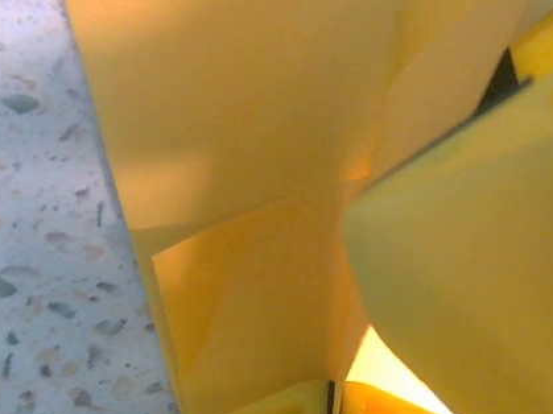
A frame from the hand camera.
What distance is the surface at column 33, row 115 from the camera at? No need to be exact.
8 cm
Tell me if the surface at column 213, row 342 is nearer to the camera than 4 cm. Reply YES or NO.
NO
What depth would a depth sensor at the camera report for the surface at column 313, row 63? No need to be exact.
9 cm
